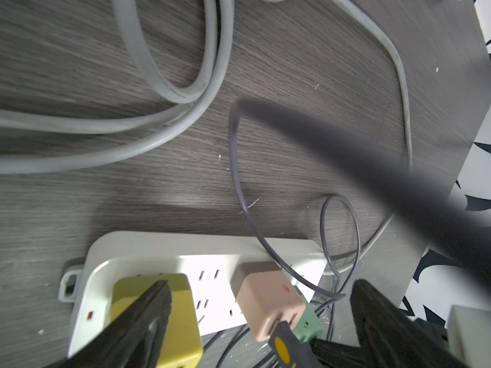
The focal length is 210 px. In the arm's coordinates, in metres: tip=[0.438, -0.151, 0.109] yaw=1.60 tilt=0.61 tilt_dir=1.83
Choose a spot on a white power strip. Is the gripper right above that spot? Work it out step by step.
White power strip: pixel (125, 253)
Going straight down, the gripper lands at: (195, 213)
Offset right in the image ~ -0.049 m
Offset up in the image ~ 0.000 m
Image right, in the arm's axes = (cos(yaw), sin(yaw)) = (cos(1.60), sin(1.60)) = (-0.029, 1.000)
Image up, in the arm's axes = (-sin(yaw), cos(yaw)) = (-1.000, -0.029)
Move = offset right * image right + offset up * image up = -0.049 * (-0.029, 1.000) + 0.000 * (-1.000, -0.029) = (0.001, -0.049) m
Goal = tip + move = (0.438, -0.151) + (0.001, -0.049) = (0.439, -0.200) m
Distance to move = sqrt(0.001**2 + (-0.049)**2) = 0.049 m
Lined up (within 0.02 m)? 0.049 >= 0.02, so no
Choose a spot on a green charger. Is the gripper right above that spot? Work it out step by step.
Green charger: pixel (307, 330)
Going straight down, the gripper lands at: (195, 213)
Offset right in the image ~ 0.061 m
Offset up in the image ~ -0.090 m
Image right, in the arm's axes = (cos(yaw), sin(yaw)) = (cos(1.60), sin(1.60)) = (-0.029, 1.000)
Image up, in the arm's axes = (-sin(yaw), cos(yaw)) = (-1.000, -0.029)
Move = offset right * image right + offset up * image up = 0.061 * (-0.029, 1.000) + (-0.090) * (-1.000, -0.029) = (0.088, 0.064) m
Goal = tip + move = (0.438, -0.151) + (0.088, 0.064) = (0.526, -0.087) m
Distance to move = sqrt(0.088**2 + 0.064**2) = 0.109 m
Lined up (within 0.02 m)? 0.109 >= 0.02, so no
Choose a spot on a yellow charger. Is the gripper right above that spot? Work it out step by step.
Yellow charger: pixel (181, 353)
Going straight down, the gripper lands at: (195, 213)
Offset right in the image ~ -0.034 m
Offset up in the image ~ -0.033 m
Image right, in the arm's axes = (cos(yaw), sin(yaw)) = (cos(1.60), sin(1.60)) = (-0.029, 1.000)
Image up, in the arm's axes = (-sin(yaw), cos(yaw)) = (-1.000, -0.029)
Move = offset right * image right + offset up * image up = -0.034 * (-0.029, 1.000) + (-0.033) * (-1.000, -0.029) = (0.034, -0.033) m
Goal = tip + move = (0.438, -0.151) + (0.034, -0.033) = (0.472, -0.184) m
Distance to move = sqrt(0.034**2 + (-0.033)**2) = 0.047 m
Lined up (within 0.02 m)? 0.047 >= 0.02, so no
